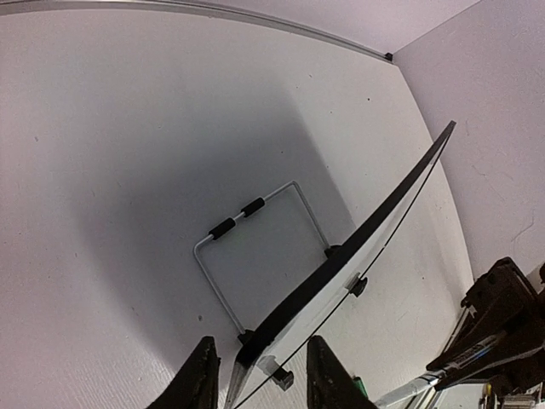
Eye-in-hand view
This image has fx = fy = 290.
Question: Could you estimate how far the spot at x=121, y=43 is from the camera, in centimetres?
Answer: 27.3 centimetres.

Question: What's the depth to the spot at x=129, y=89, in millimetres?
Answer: About 267 millimetres.

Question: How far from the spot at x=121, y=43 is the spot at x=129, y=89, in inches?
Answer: Best guess: 2.8 inches.

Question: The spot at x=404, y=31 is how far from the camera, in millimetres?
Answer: The depth is 634 millimetres.

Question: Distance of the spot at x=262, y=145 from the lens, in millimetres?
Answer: Depth: 348 millimetres.

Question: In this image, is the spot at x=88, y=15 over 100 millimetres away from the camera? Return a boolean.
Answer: true

